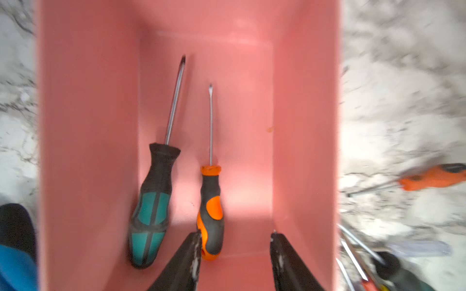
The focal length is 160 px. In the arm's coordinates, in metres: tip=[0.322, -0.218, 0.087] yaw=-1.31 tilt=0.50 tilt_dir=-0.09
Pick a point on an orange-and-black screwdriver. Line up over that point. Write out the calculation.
Orange-and-black screwdriver: pixel (211, 216)
Spot straight below the gripper: (222, 200)
Offset right in the picture ≈ -0.011 m
Offset up in the picture ≈ -0.005 m
Picture right, in the arm's axes = (cos(yaw), sin(yaw)) = (cos(-1.31), sin(-1.31)) = (0.258, -0.966)
Picture up, in the arm's axes = (-sin(yaw), cos(yaw)) = (0.966, 0.258)
Move = offset right * picture right + offset up * picture up = -0.011 * (0.258, -0.966) + (-0.005) * (0.966, 0.258) = (-0.008, 0.009) m
Target = tip + move = (0.322, -0.218) + (-0.008, 0.009) = (0.314, -0.209) m
Length of the move = sqrt((-0.008)^2 + 0.009^2) = 0.012 m
Already lined up (within 0.02 m)? 0.012 < 0.02, so yes
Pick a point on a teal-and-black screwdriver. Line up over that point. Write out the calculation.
Teal-and-black screwdriver: pixel (151, 214)
Spot straight below the gripper: (222, 200)
Offset right in the picture ≈ -0.060 m
Offset up in the picture ≈ 0.001 m
Picture right, in the arm's axes = (cos(yaw), sin(yaw)) = (cos(-1.31), sin(-1.31)) = (0.258, -0.966)
Picture up, in the arm's axes = (-sin(yaw), cos(yaw)) = (0.966, 0.258)
Move = offset right * picture right + offset up * picture up = -0.060 * (0.258, -0.966) + 0.001 * (0.966, 0.258) = (-0.015, 0.058) m
Target = tip + move = (0.322, -0.218) + (-0.015, 0.058) = (0.307, -0.160) m
Length of the move = sqrt((-0.015)^2 + 0.058^2) = 0.060 m
Already lined up (within 0.02 m)? 0.060 >= 0.02, so no
